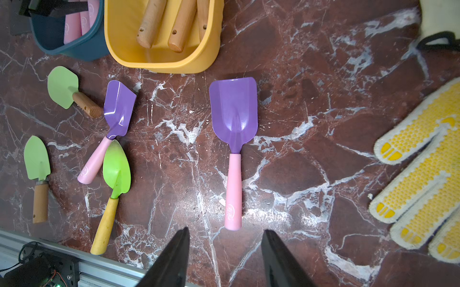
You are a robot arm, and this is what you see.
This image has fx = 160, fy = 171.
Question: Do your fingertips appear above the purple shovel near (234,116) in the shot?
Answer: No.

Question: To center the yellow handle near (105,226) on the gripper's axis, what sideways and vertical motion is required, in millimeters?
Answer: Shift 234 millimeters left and 186 millimeters down.

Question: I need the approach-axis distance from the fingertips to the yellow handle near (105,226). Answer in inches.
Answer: Around 5.9 inches to go.

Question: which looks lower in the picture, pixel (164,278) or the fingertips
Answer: In the picture, pixel (164,278) appears lower than the fingertips.

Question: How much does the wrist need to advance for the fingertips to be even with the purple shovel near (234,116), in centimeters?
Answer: Estimated 17.0 centimeters.

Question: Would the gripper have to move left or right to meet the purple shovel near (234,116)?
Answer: Right, I think.

